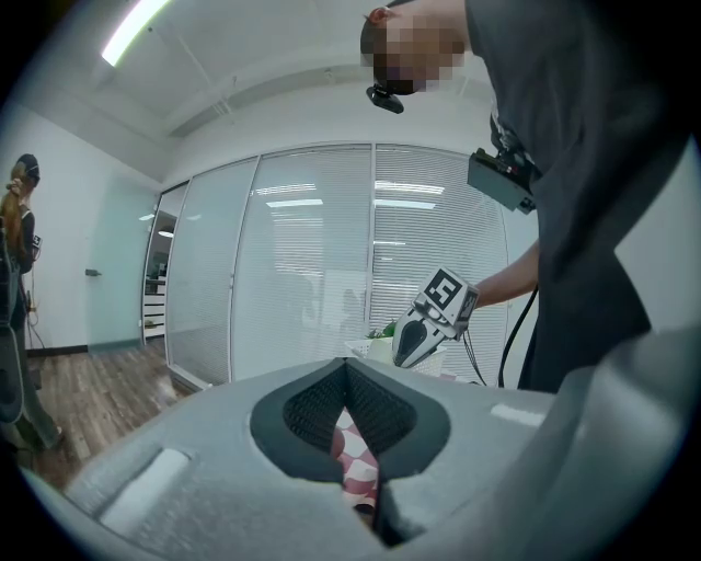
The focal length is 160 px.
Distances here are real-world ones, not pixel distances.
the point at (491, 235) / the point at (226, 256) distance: 2.25 meters
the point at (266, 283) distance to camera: 1.22 meters
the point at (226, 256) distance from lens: 1.29 meters
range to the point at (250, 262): 1.26 meters
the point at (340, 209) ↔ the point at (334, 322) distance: 0.84 meters
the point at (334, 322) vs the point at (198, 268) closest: the point at (334, 322)
